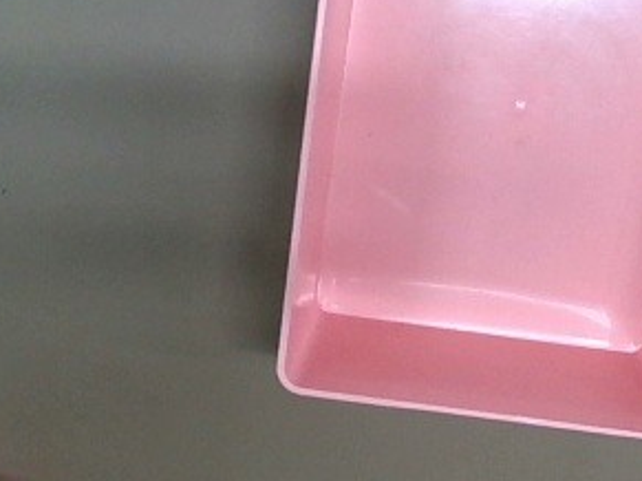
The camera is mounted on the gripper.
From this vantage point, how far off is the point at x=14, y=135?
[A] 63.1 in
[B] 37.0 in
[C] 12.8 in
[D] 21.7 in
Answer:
[D]
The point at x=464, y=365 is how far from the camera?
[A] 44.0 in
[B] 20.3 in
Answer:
[B]
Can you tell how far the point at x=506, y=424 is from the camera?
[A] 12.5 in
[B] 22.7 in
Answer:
[B]
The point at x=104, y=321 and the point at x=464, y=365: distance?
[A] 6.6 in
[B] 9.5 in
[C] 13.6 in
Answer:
[B]
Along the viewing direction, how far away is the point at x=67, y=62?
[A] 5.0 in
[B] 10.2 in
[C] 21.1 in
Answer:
[C]
